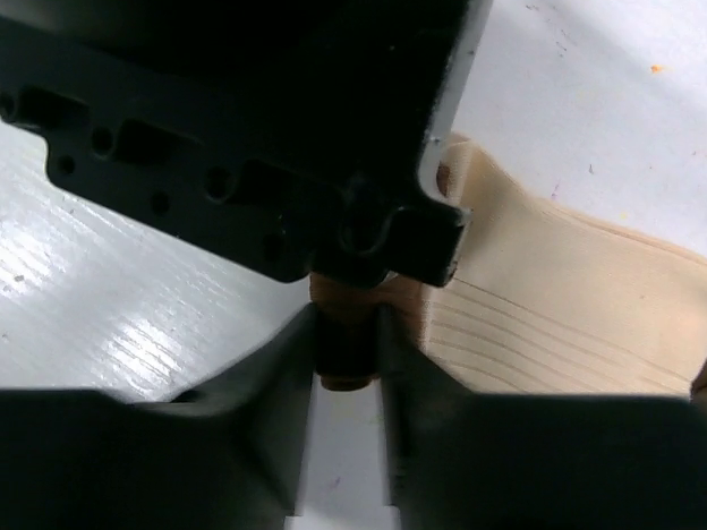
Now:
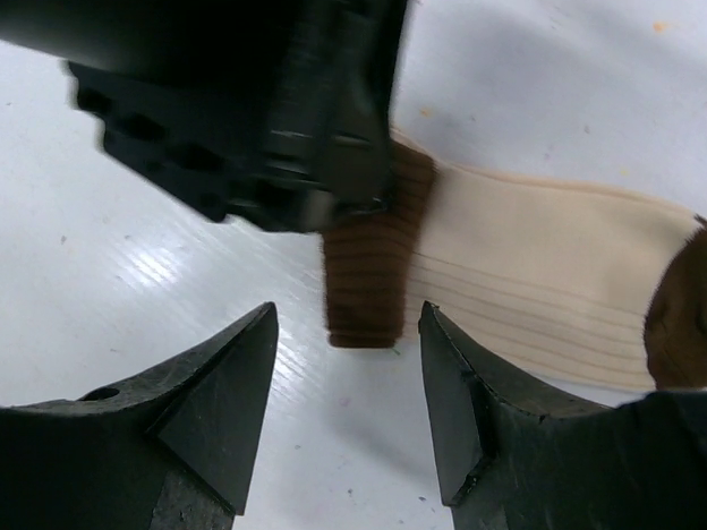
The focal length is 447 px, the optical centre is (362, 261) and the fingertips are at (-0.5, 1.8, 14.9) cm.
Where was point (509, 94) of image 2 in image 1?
[517, 122]
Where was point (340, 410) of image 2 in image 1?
[330, 491]
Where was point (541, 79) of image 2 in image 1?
[547, 109]
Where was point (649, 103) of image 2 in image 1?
[646, 147]
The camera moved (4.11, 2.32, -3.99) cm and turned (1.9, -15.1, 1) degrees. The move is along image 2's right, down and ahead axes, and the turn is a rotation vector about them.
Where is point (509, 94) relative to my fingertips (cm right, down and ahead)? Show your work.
Same point in image 1: (517, 122)
Lens distortion: small
Without the rotation = (517, 122) rotated by (-1.9, 15.1, -1) degrees = (661, 116)
Parallax in x = 661 − 509 = 152 px
Pixels from centre = 661 − 362 = 299 px
Depth = (focal length × move right − pixels from centre × move ahead) / parallax = (447 × 4.11 − 299 × (-3.99)) / 152 = (1837.17 − (-1193.01)) / 152 = 3030.18 / 152 = 19.9 cm
Right of the camera = (x − centre x) × depth / focal length = (509 − 362) × 19.9 / 447 = 6.5 cm
Down from the camera = (y − centre y) × depth / focal length = (94 − 261) × 19.9 / 447 = -7.4 cm
Offset = (right, down, depth) − fingertips = (6.5, -7.4, 19.9) − (-0.5, 1.8, 14.9) = (7.0, -9.2, 5.0) cm
If I closed now, would that point be between the fingertips? no
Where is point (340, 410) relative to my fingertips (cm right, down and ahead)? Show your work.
Same point in image 1: (330, 491)
Lens distortion: small
Without the rotation = (330, 491) rotated by (-1.9, 15.1, -1) degrees = (454, 514)
Parallax in x = 454 − 340 = 114 px
Pixels from centre = 454 − 362 = 92 px
Depth = (focal length × move right − pixels from centre × move ahead) / parallax = (447 × 4.11 − 92 × (-3.99)) / 114 = (1837.17 − (-367.08)) / 114 = 2204.25 / 114 = 19.3 cm
Right of the camera = (x − centre x) × depth / focal length = (340 − 362) × 19.3 / 447 = -0.9 cm
Down from the camera = (y − centre y) × depth / focal length = (410 − 261) × 19.3 / 447 = 6.4 cm
Offset = (right, down, depth) − fingertips = (-0.9, 6.4, 19.3) − (-0.5, 1.8, 14.9) = (-0.4, 4.6, 4.4) cm
If I closed now, would that point be between the fingertips? no
